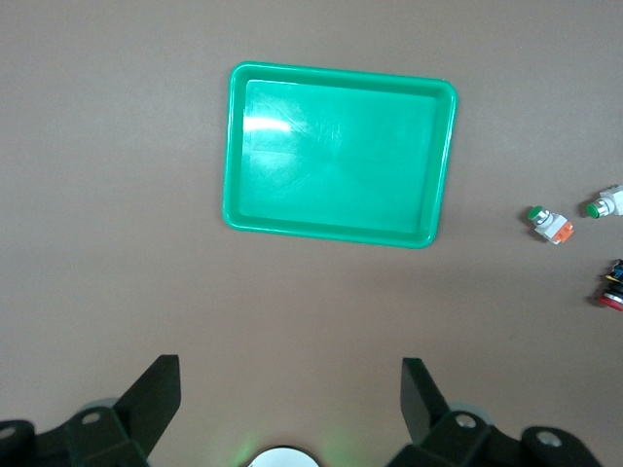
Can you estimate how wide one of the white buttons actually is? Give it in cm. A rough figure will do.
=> 4
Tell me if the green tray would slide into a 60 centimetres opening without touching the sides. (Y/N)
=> Y.
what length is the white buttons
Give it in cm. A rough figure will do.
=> 7
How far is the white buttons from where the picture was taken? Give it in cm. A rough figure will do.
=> 58
